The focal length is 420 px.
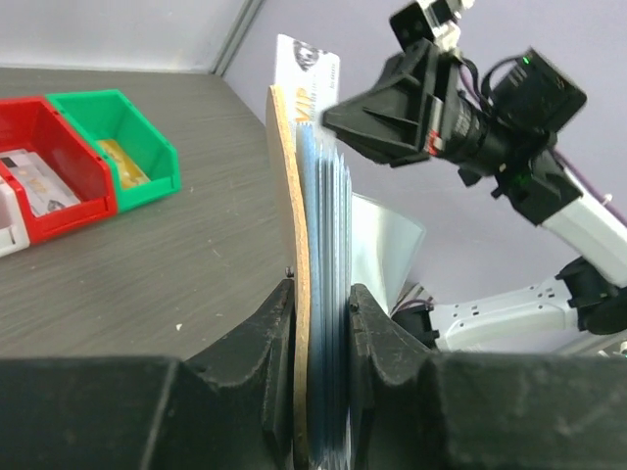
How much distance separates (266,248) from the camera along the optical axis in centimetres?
76.4

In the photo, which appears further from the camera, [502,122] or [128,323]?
[128,323]

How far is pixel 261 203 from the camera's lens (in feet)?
2.75

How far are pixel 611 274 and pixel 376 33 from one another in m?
0.62

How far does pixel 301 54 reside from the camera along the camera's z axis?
0.31 m

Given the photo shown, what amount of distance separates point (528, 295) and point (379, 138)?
387 mm

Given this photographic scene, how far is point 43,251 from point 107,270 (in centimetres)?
7.5

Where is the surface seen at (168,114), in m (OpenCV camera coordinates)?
(-0.286, -0.239, 0.845)

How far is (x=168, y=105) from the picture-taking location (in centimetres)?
86.3

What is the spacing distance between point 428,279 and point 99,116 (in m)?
0.71

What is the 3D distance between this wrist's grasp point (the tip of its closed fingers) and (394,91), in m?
0.25

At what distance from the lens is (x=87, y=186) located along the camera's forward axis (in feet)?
1.93

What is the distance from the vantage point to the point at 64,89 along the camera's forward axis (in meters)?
0.73

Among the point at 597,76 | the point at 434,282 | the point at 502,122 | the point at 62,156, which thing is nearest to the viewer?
the point at 502,122

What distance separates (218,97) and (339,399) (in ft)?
3.20

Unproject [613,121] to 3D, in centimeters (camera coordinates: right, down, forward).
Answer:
(50.2, -18.9, 68.5)

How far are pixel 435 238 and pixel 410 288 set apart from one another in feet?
0.42

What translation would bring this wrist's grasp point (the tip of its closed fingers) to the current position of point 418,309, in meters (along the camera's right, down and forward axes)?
(0.158, 0.095, 0.489)

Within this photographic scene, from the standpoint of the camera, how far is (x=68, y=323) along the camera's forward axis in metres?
0.49

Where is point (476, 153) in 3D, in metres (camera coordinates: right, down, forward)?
(0.151, -0.076, 0.387)

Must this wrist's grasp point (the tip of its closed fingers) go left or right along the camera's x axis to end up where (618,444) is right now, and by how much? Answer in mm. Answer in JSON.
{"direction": "right", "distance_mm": 19}

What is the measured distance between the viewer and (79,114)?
2.092 ft

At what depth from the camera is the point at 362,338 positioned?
9.4 cm

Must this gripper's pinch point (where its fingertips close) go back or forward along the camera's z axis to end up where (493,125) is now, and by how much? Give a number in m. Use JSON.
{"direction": "forward", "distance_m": 0.235}

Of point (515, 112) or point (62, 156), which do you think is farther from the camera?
point (62, 156)

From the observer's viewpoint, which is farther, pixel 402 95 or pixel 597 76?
pixel 597 76

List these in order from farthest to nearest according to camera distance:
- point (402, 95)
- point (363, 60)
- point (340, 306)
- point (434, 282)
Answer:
point (434, 282)
point (363, 60)
point (402, 95)
point (340, 306)
